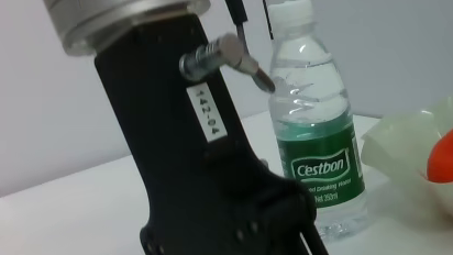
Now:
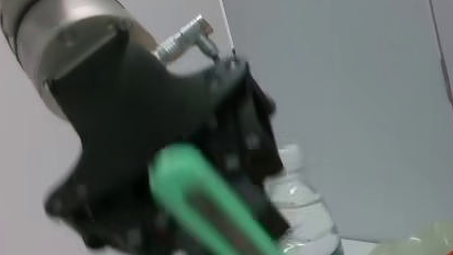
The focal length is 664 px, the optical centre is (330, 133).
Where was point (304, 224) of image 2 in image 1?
[313, 84]
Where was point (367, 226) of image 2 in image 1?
[376, 102]
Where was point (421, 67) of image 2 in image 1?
out of view
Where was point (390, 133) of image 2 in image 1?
[407, 3]
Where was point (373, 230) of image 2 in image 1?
[381, 105]
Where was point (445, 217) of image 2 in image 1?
out of view
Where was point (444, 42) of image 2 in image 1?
out of view
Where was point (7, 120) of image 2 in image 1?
out of view
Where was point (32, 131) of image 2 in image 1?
out of view
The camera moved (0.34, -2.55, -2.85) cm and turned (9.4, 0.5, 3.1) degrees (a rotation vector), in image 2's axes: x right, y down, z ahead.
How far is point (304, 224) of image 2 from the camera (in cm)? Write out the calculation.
Match in image 1: (313, 84)
Lens distortion: small
Corrected for the turn = (313, 84) rotated by (-9.4, -0.5, -3.1) degrees = (307, 194)
Shift in y = 194 - 224 = -30 px
Pixels from centre = 194 - 133 = 61 px
Depth = (focal length · move down - pixels from centre · move ahead) / shift = (664 · (-2.55) - 61 · (-2.85)) / (-30) = (-1693.2 - (-173.85)) / (-30) = -1519.35 / (-30) = 50.6 cm
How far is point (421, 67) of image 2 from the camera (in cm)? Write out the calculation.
Match in image 1: out of view, so can't triangulate
Depth by eye ≈ 69.7 cm
